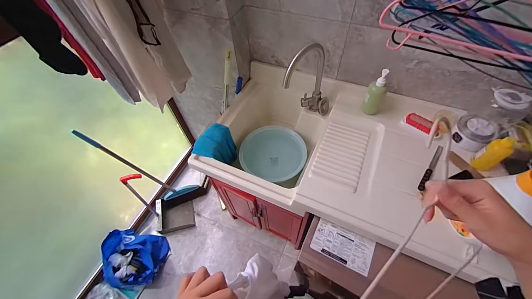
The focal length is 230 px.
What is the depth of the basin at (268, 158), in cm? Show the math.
Edge pixels: (238, 154), (307, 154)
Physical size across the view ≈ 33.8 cm
Apparent size = 307 − 238 = 69 px
Distance = focal length × physical size / apparent size = 230 × 33.8 / 69 = 112.7 cm
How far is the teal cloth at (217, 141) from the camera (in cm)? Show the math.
Edge pixels: (194, 143), (237, 156)
Physical size across the view ≈ 21.0 cm
Apparent size = √((237 − 194)² + (156 − 143)²) = 45 px
Distance = focal length × physical size / apparent size = 230 × 21.0 / 45 = 107.3 cm
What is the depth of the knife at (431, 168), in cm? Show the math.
Edge pixels: (441, 146), (419, 191)
Physical size across the view ≈ 17.8 cm
Apparent size = √((441 − 419)² + (191 − 146)²) = 50 px
Distance = focal length × physical size / apparent size = 230 × 17.8 / 50 = 81.9 cm
